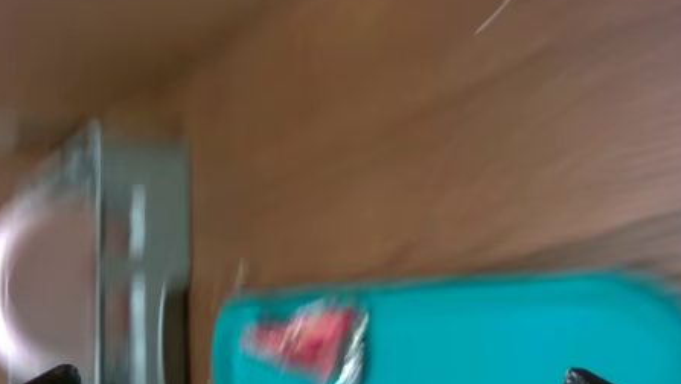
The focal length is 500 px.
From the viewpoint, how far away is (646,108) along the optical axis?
0.241 metres

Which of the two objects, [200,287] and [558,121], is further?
[200,287]

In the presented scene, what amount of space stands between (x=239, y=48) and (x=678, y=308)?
44.0 centimetres

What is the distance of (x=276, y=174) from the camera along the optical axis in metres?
0.452

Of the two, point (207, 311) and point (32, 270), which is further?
point (207, 311)

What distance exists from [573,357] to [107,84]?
0.602 meters

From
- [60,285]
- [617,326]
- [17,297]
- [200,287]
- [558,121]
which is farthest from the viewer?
[200,287]

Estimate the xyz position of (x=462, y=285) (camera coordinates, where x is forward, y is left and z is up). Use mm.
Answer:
(290, -71, -55)

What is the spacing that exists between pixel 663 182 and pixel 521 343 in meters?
0.107

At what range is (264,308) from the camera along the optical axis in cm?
43.3

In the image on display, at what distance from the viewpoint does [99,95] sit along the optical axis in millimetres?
655

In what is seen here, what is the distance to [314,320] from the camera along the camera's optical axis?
379 millimetres

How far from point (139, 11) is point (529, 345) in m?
0.435

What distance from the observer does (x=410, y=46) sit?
350 mm

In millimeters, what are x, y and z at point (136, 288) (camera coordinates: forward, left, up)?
(522, 222, -105)

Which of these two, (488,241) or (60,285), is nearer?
(488,241)

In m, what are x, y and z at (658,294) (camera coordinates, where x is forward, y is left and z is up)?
(0.229, -0.145, -0.047)

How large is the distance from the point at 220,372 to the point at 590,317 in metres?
0.351

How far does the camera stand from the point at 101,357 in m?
0.487

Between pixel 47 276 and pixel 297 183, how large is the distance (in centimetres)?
26.5

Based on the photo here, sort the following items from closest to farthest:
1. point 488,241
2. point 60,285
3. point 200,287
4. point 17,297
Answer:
point 488,241 → point 17,297 → point 60,285 → point 200,287

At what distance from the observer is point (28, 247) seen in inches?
17.69

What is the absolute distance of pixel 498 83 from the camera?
29.8 centimetres
